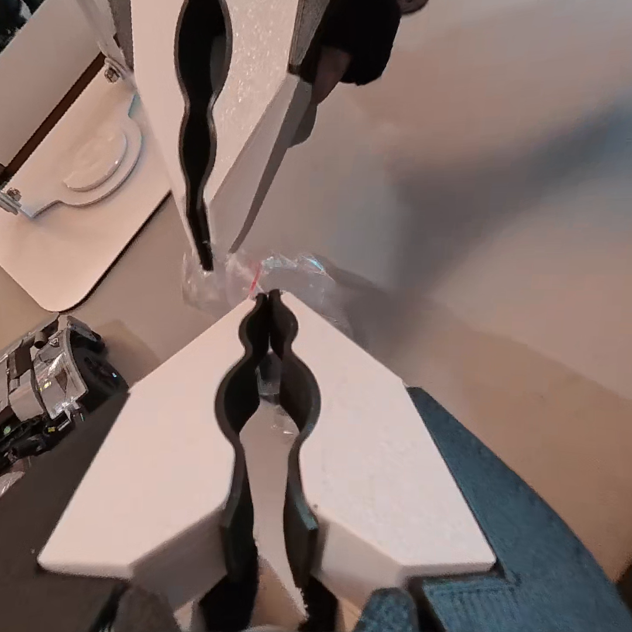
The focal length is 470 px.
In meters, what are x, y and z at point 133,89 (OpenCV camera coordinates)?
(-0.154, -0.183, 0.387)

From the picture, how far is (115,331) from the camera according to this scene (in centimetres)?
30.1

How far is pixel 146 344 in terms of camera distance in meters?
0.289

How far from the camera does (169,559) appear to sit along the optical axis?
0.200 ft

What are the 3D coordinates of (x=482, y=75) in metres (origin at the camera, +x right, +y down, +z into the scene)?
(0.093, -0.138, 0.298)

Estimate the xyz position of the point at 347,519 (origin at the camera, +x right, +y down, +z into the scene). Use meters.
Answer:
(0.004, 0.030, 0.068)

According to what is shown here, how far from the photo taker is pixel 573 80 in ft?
0.914

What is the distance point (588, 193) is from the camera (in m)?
0.249

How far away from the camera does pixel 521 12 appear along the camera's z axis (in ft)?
1.011

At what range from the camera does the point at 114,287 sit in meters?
0.317

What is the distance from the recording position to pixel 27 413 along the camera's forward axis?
0.227 meters

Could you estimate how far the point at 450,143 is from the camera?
11.22 inches
